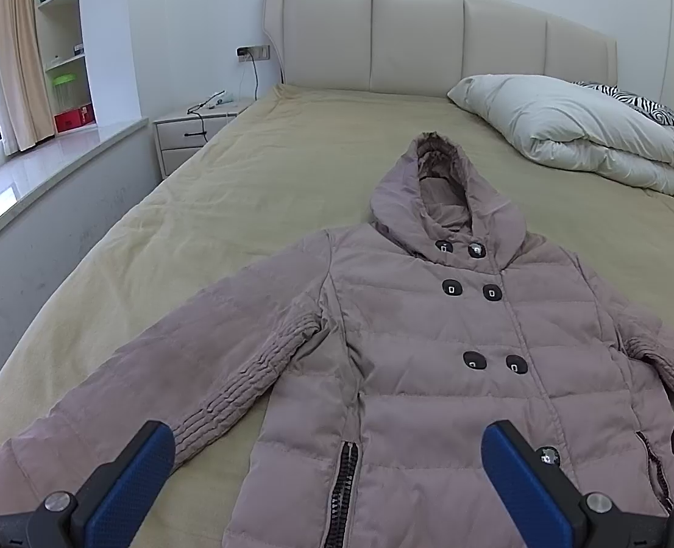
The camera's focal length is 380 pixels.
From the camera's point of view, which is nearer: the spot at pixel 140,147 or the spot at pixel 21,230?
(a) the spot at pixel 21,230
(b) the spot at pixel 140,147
a
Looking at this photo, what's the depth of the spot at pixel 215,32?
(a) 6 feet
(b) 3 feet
a
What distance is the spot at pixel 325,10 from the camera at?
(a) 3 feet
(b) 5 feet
b
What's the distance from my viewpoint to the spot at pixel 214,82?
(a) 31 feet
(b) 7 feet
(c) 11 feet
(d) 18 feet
b
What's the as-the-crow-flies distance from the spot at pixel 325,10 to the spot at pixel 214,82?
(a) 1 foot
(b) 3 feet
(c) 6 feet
b
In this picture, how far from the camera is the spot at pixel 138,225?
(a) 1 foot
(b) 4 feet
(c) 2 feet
c
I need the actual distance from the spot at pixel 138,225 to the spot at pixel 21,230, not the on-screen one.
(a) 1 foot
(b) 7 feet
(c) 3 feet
c
